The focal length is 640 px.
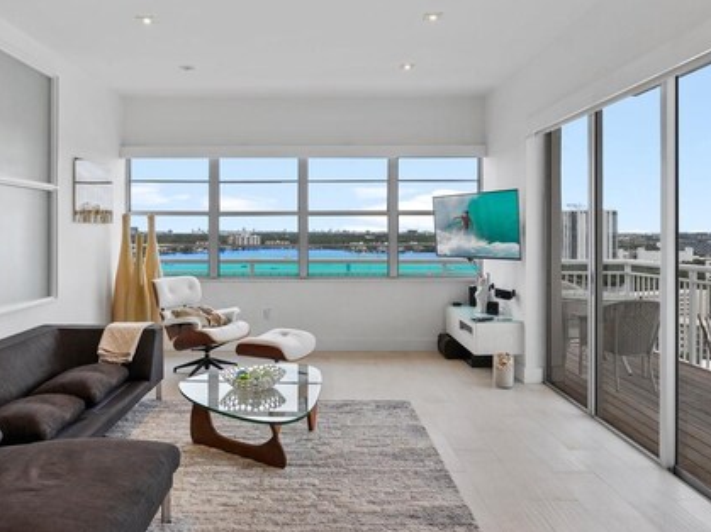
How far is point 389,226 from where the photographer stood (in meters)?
7.07

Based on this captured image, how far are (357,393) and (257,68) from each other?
288 cm

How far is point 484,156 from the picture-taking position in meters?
6.77

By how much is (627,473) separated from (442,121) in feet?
13.7

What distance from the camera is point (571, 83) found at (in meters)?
4.46

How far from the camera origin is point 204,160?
6.87 m

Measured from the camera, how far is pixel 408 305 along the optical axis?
6936 mm

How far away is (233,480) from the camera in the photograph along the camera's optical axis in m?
3.34

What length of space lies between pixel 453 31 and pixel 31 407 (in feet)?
11.7

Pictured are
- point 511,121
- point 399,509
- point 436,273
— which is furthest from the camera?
point 436,273

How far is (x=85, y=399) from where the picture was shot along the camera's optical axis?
11.5 feet

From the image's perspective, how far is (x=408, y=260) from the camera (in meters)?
7.10

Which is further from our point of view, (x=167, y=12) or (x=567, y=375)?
(x=567, y=375)

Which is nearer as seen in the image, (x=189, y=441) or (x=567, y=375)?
(x=189, y=441)

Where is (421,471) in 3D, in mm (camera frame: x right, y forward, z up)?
(342, 3515, -1083)

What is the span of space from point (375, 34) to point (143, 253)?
3459 mm

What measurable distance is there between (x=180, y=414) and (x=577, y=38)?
375 centimetres

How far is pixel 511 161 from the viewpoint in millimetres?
5938

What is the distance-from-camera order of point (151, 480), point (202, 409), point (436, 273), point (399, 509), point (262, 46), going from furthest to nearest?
point (436, 273) → point (262, 46) → point (202, 409) → point (399, 509) → point (151, 480)

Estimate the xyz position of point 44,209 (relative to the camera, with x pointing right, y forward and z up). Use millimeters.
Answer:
(-2386, 4723, 436)

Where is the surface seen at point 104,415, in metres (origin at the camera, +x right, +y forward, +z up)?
(-1.35, 3.42, -0.80)

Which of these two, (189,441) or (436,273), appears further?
(436,273)

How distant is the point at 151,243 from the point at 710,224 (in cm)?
490
